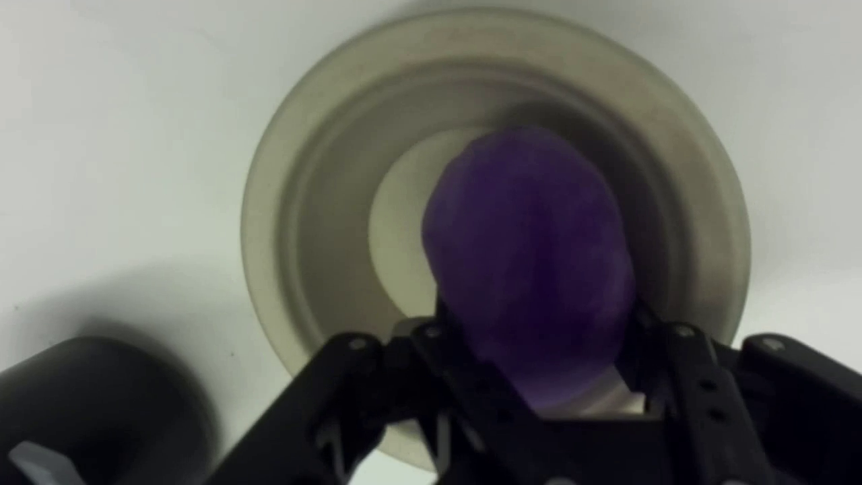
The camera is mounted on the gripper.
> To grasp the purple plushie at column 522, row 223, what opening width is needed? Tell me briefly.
The width of the purple plushie at column 522, row 223 is 5.4 centimetres.
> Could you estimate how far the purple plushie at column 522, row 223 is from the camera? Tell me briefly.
The distance between the lens and the purple plushie at column 522, row 223 is 13.0 centimetres.
